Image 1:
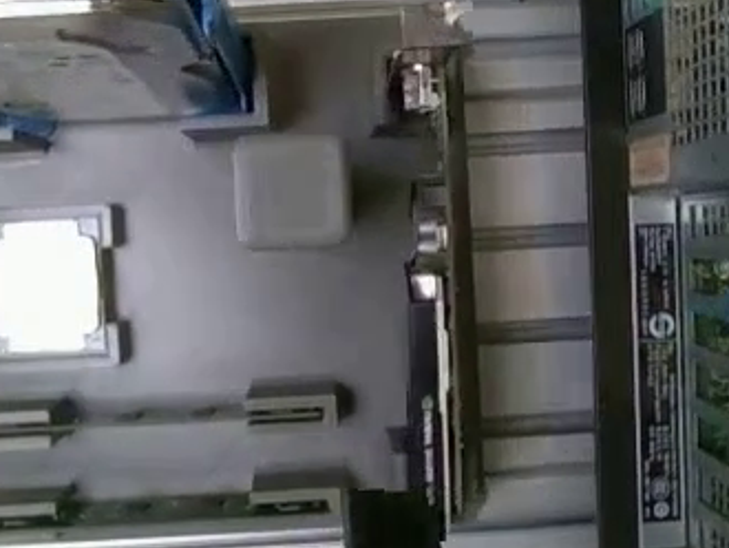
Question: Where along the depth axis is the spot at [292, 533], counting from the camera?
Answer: ~36.6 centimetres.

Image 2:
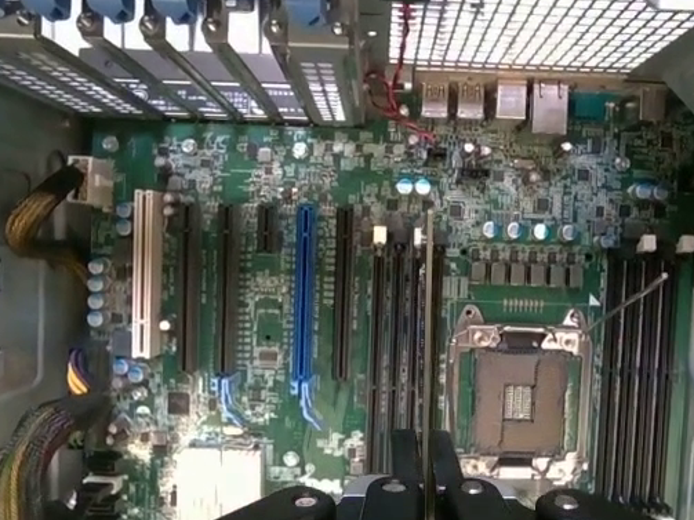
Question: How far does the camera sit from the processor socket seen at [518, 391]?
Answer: ~28.3 centimetres.

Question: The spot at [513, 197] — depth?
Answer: ~28.4 centimetres.

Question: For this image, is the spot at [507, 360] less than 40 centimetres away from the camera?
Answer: Yes.

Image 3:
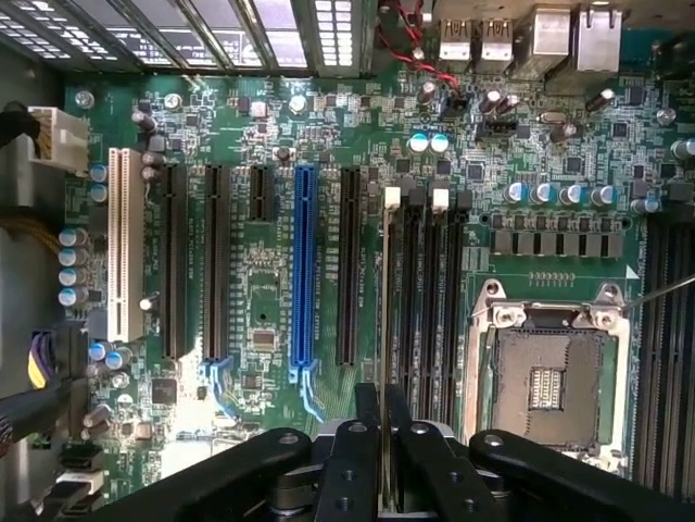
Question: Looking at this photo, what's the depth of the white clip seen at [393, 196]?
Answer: ~18.2 centimetres.

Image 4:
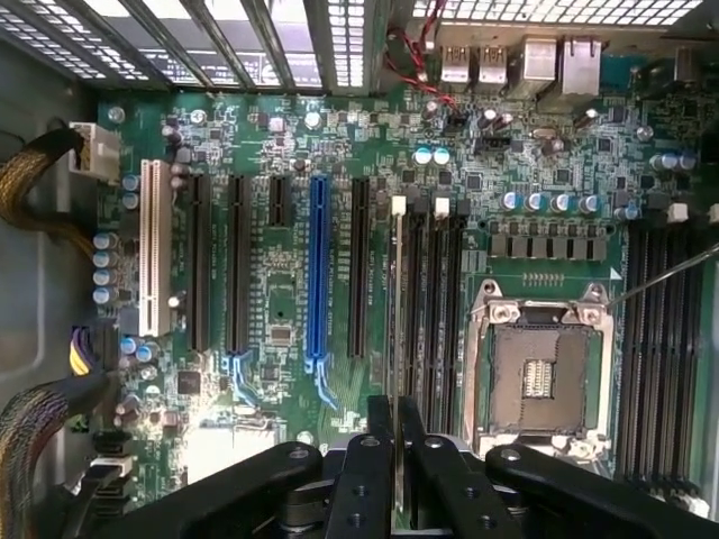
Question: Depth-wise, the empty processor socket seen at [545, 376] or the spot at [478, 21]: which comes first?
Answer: The spot at [478, 21].

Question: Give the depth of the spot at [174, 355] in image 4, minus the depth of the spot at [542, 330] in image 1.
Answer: -13.8 centimetres.

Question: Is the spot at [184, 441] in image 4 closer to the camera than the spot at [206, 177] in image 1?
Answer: Yes.

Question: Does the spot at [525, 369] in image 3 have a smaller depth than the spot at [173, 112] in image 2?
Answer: Yes.

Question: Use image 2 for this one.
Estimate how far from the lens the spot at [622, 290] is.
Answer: ~27.9 centimetres.

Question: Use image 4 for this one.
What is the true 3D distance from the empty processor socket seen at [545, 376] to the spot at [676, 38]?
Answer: ~16.8 centimetres.

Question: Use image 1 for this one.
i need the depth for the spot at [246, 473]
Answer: ~35.5 centimetres.

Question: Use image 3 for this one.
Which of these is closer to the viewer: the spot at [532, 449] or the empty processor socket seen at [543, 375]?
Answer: The spot at [532, 449].

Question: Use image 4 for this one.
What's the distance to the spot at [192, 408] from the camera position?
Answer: ~23.1 centimetres.

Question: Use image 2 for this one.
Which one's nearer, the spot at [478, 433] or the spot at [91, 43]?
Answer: The spot at [91, 43].

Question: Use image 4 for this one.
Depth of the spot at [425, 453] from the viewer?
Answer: ~10.4 centimetres.

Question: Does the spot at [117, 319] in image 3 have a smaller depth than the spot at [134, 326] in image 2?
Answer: Yes.

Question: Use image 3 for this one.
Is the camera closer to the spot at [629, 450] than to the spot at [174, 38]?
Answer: No.

